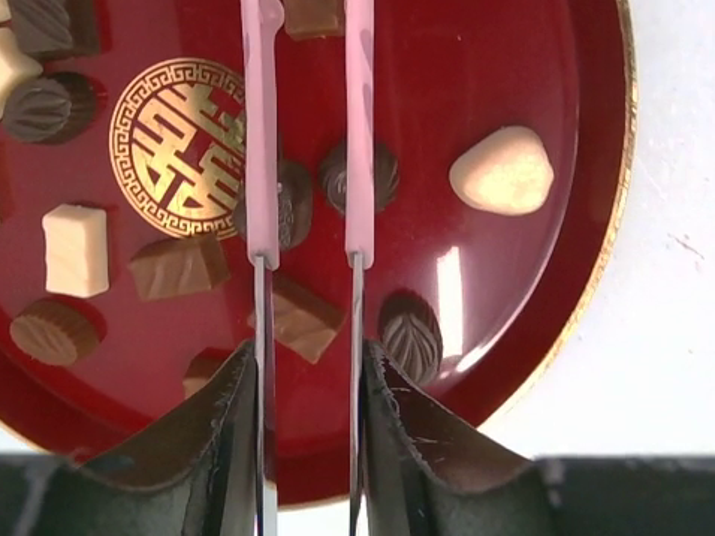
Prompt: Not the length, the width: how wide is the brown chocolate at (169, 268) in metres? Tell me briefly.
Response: Close to 0.022 m.

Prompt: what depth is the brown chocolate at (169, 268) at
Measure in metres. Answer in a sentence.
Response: The camera is 0.228 m from the brown chocolate at (169, 268).

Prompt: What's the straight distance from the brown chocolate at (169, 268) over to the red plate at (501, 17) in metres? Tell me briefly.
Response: 0.149 m or so.

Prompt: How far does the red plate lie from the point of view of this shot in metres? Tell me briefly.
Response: 0.192 m or so.

